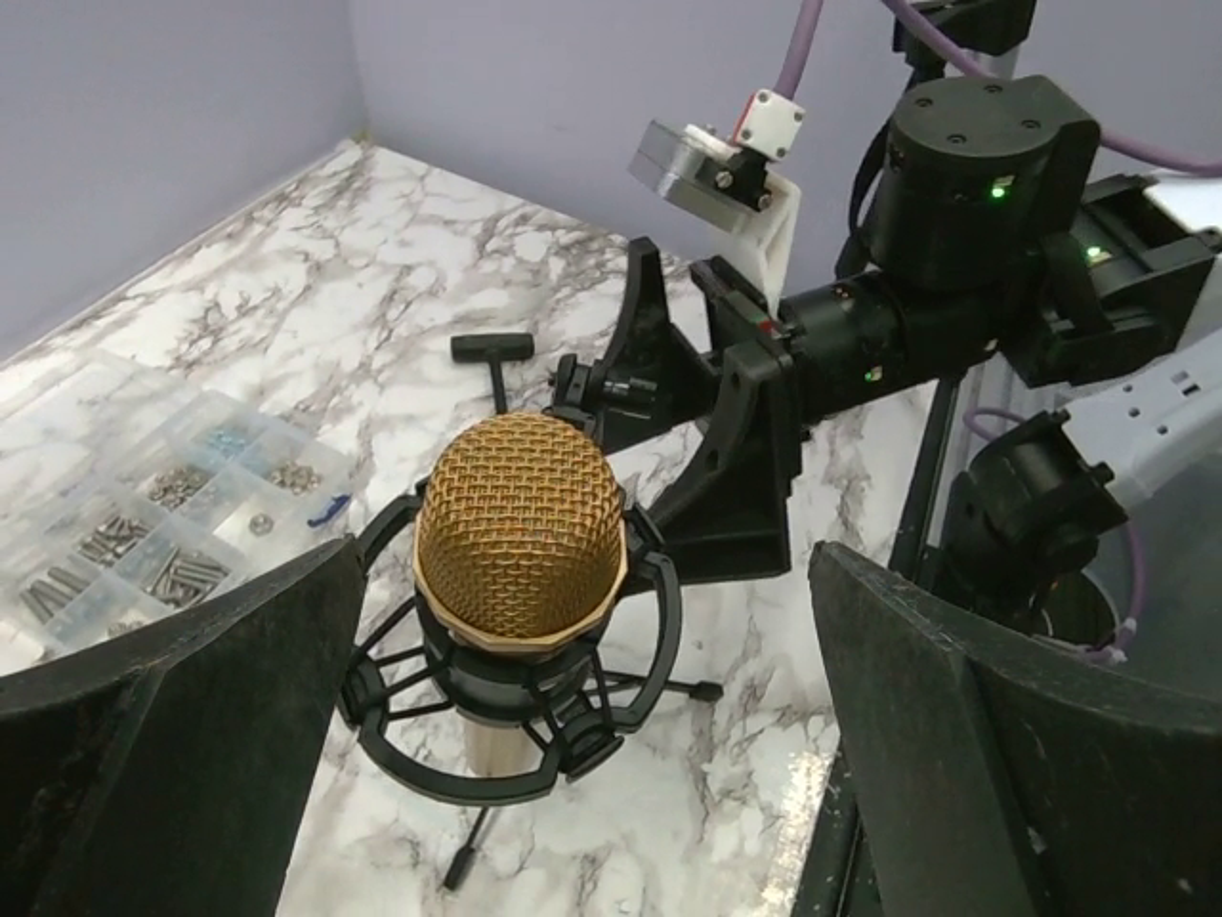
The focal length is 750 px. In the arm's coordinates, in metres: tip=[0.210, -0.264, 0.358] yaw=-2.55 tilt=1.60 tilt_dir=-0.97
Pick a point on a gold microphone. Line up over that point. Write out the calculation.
Gold microphone: at (520, 553)
Going straight down, the gripper lands at: (571, 662)
Gap right in the picture ≈ -0.012 m
Gap up in the picture ≈ 0.001 m
Picture right, in the arm's axes = (cos(yaw), sin(yaw)) = (cos(-2.55), sin(-2.55)) = (-0.830, -0.558)
Picture up, in the arm's axes = (-sin(yaw), cos(yaw)) = (0.558, -0.830)
Move = gap right × picture right + gap up × picture up = -0.012 × (-0.830, -0.558) + 0.001 × (0.558, -0.830) = (0.011, 0.006) m
New position = tip + move = (0.210, -0.264) + (0.011, 0.006) = (0.221, -0.258) m
Distance to move = √(0.011² + 0.006²) = 0.013 m
Lined up to begin with (within 0.02 m)? 0.013 < 0.02, so yes
